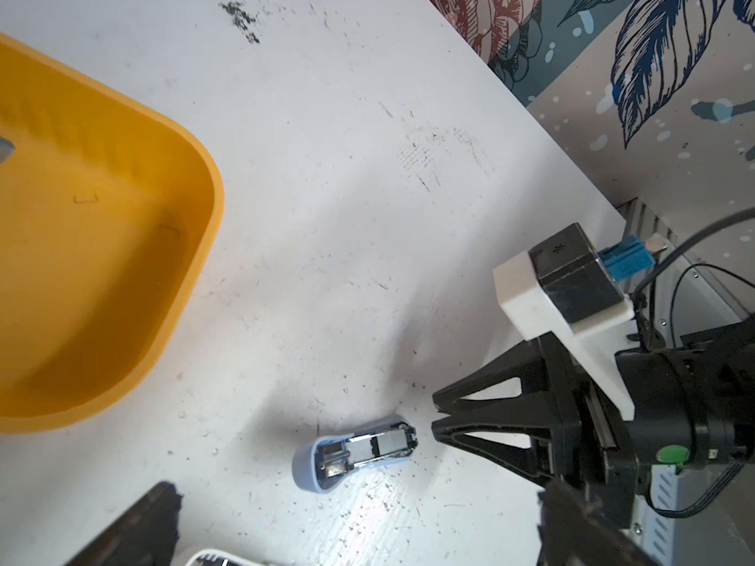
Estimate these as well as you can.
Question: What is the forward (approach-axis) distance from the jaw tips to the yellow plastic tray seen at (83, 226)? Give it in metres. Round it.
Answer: 0.17 m

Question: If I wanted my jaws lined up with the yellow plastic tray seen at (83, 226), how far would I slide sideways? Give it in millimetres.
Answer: left by 171 mm

